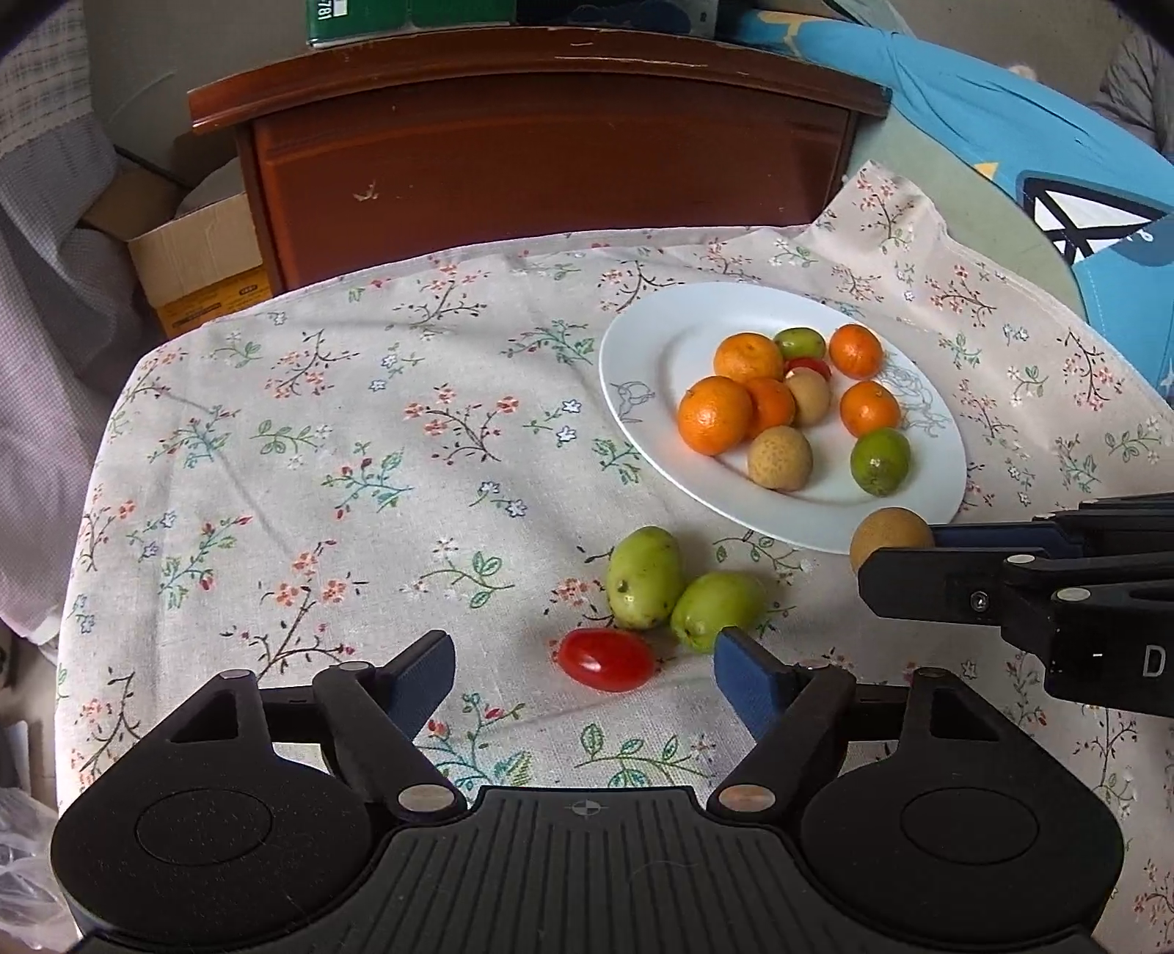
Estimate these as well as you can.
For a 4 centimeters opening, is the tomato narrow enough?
Yes
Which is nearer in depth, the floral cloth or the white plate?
The floral cloth
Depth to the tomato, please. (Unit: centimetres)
16.8 centimeters
